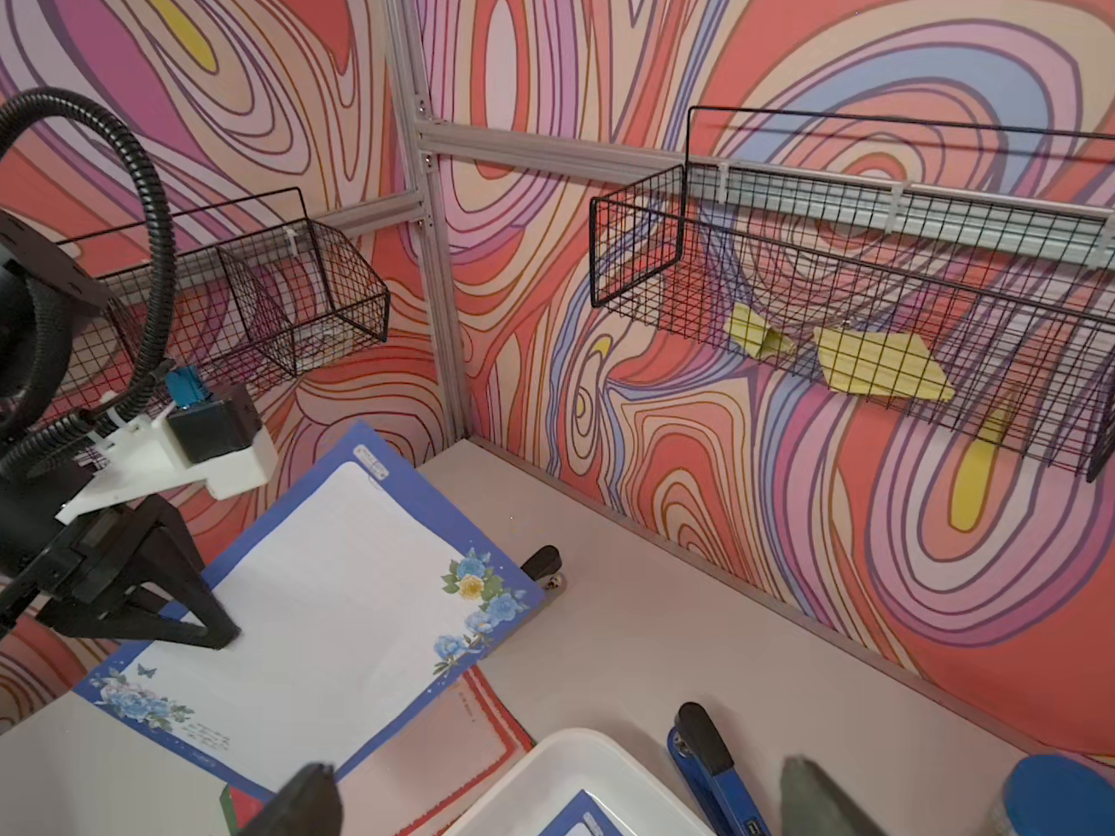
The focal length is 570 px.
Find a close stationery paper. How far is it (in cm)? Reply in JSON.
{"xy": [366, 585], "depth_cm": 35.7}
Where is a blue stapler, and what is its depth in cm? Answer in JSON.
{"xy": [696, 746], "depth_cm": 53.8}
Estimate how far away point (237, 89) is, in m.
0.634
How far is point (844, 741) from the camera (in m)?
0.592
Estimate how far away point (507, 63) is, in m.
0.670
